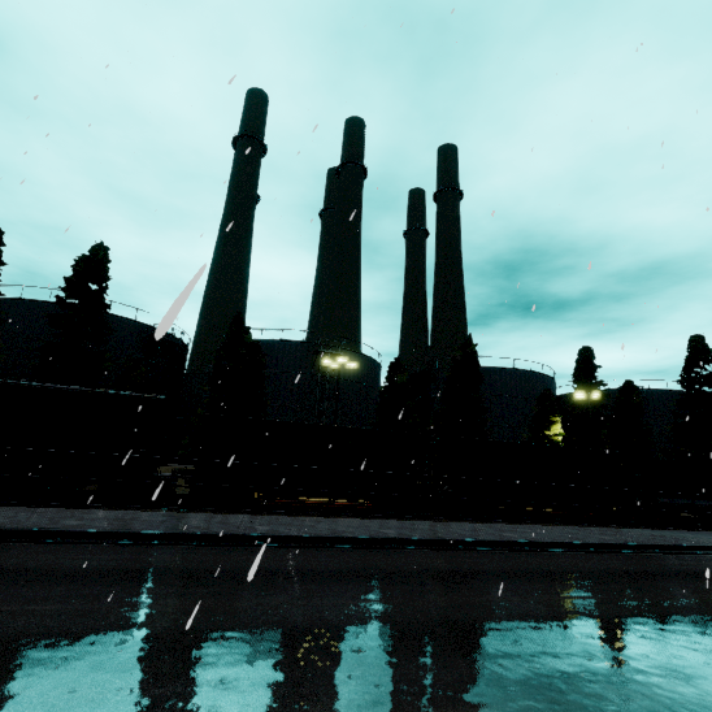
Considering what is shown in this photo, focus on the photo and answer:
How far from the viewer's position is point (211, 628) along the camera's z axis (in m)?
6.28

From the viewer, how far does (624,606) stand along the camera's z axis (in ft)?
29.8

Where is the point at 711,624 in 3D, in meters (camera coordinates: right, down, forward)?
(6.81, 5.16, 8.25)

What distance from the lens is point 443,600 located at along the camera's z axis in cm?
851

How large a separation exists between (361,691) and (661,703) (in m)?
3.55

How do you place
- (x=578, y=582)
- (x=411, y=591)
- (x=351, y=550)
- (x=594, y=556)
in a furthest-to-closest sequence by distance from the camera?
(x=594, y=556) > (x=351, y=550) > (x=578, y=582) > (x=411, y=591)

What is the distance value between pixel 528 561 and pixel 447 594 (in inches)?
222

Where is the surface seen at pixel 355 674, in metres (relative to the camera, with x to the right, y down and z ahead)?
(-0.01, 3.91, 5.19)

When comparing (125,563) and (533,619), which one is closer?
(533,619)

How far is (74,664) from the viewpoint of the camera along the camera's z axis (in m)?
4.92

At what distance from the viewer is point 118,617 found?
642 centimetres

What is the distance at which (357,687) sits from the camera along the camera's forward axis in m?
4.89

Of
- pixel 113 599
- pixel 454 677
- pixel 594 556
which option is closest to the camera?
pixel 454 677

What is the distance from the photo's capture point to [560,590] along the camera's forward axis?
1001 centimetres

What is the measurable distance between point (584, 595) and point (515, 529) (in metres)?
10.3

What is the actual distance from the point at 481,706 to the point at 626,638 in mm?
4059

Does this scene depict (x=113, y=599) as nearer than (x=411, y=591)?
Yes

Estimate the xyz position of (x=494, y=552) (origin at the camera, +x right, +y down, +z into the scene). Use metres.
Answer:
(4.71, 6.75, 14.47)

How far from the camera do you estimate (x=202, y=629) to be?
6212mm

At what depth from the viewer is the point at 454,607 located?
814 centimetres

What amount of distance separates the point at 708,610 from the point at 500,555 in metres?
5.69

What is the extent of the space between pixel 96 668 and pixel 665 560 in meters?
18.0

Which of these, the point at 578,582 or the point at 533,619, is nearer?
the point at 533,619
